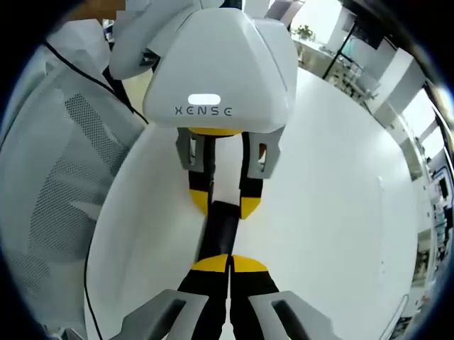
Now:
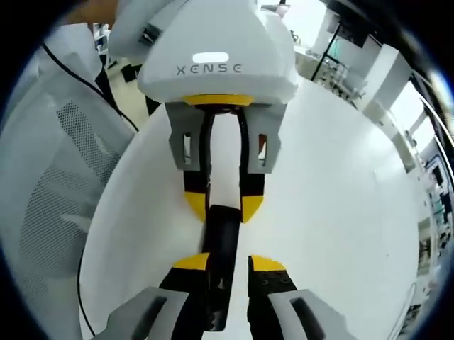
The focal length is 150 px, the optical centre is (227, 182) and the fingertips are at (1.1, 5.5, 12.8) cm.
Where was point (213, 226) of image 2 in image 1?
[213, 221]
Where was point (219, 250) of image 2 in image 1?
[218, 243]
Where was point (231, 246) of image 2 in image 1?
[229, 239]
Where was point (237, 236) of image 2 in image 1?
[235, 231]
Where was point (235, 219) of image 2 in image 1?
[234, 215]
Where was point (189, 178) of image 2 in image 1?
[194, 177]
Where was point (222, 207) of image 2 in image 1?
[223, 203]
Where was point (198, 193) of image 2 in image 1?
[201, 191]
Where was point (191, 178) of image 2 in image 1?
[195, 178]
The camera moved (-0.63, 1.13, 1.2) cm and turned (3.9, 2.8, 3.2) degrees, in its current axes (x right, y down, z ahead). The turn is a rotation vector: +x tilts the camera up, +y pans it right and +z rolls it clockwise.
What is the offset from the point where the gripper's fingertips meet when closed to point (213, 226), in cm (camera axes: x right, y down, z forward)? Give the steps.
In image 1: (213, 221)
Lens distortion: small
Corrected for the turn = (213, 221) rotated by (-3.9, -2.8, -3.2) degrees = (208, 233)
Shift in y = 233 - 226 = 7 px, too small to triangulate
Estimated depth ~ 15.7 cm
Right of the camera ~ -1.6 cm
Down from the camera ~ 4.8 cm
From the fingertips = (right, down, depth) - fingertips = (-1.6, 4.8, 15.7) - (1.1, 5.5, 12.8) = (-2.7, -0.7, 2.9) cm
Between the fingers? no
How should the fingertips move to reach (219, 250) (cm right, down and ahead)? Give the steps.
In image 1: (218, 243)
Lens distortion: small
Corrected for the turn = (218, 243) rotated by (-3.9, -2.8, -3.2) degrees = (214, 256)
Shift in y = 256 - 250 = 6 px, too small to triangulate
Estimated depth ~ 14.2 cm
Right of the camera ~ -0.8 cm
Down from the camera ~ 7.0 cm
From the fingertips = (right, down, depth) - fingertips = (-0.8, 7.0, 14.2) - (1.1, 5.5, 12.8) = (-1.9, 1.5, 1.4) cm
Between the fingers? maybe
